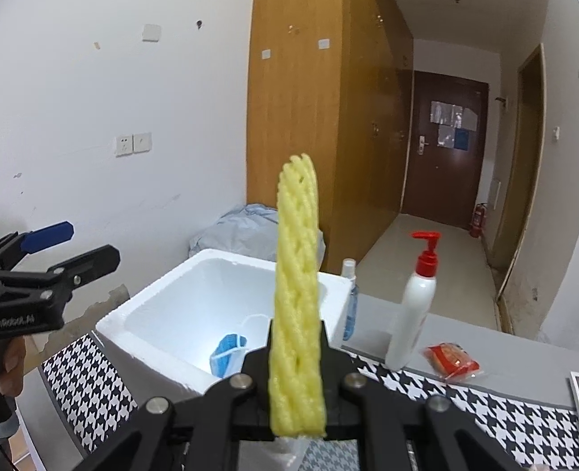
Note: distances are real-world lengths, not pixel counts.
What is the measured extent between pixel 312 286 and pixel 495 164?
370.8cm

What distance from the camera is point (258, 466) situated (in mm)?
158

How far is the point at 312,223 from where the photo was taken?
93 millimetres

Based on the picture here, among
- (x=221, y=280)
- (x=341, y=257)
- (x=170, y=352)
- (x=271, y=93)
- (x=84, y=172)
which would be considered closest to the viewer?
(x=170, y=352)

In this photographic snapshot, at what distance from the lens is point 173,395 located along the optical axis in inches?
6.07

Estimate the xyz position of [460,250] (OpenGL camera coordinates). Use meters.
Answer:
(1.863, -0.127, -2.582)

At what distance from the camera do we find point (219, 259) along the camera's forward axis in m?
0.30

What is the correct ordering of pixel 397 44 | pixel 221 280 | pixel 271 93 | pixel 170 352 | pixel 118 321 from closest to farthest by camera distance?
pixel 118 321
pixel 170 352
pixel 221 280
pixel 271 93
pixel 397 44

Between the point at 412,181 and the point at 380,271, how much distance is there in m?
1.91

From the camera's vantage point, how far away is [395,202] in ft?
10.37

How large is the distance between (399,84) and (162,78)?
226.3cm

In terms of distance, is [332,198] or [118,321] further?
[332,198]

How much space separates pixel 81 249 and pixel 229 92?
1.10 m

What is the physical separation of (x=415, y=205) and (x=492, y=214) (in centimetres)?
117.5

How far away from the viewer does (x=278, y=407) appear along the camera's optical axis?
63 mm

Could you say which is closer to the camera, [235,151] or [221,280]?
[221,280]

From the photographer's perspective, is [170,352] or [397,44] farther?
[397,44]

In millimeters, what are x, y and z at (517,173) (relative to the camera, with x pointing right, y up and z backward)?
(2071, 628, -1826)

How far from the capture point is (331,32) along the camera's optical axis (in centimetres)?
111.8

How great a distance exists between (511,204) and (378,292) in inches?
63.54

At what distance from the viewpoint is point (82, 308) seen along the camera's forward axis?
0.91 metres

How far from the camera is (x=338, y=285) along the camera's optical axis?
0.841 ft

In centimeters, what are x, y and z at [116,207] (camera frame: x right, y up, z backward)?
(-73.6, 13.3, -100.2)
